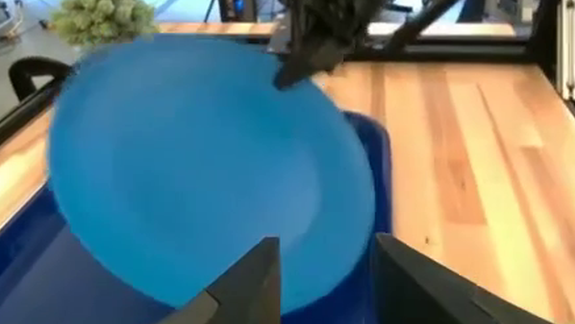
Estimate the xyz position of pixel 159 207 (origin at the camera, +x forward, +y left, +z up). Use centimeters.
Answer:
(30.0, 9.0, -3.2)

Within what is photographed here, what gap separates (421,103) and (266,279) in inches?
21.23

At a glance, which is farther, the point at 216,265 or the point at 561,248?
the point at 561,248

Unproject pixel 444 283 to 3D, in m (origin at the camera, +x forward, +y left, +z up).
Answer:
(0.075, -0.028, -0.022)

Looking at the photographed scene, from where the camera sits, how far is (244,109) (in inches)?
13.24

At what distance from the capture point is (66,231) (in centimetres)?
40.8

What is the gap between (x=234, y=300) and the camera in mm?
68

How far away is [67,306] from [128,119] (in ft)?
0.542

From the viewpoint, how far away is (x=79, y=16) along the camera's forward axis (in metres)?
0.622

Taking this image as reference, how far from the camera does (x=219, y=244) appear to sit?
11.64 inches

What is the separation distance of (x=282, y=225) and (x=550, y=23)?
54.1 centimetres

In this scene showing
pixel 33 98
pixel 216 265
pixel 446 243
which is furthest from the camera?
pixel 33 98

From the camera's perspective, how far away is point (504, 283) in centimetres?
33.6

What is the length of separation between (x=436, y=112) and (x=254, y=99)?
1.001 feet

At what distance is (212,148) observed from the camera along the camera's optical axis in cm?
31.9

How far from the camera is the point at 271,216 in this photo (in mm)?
313

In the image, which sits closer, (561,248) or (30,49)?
(561,248)

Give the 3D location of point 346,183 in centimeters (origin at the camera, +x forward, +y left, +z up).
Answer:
(33.2, -4.6, -1.7)

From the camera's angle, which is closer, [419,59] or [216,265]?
[216,265]

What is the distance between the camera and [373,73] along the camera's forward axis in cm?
65.8

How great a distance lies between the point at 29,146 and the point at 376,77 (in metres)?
0.488

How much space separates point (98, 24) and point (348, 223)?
0.504 meters

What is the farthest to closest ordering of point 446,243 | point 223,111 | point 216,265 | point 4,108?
1. point 4,108
2. point 446,243
3. point 223,111
4. point 216,265
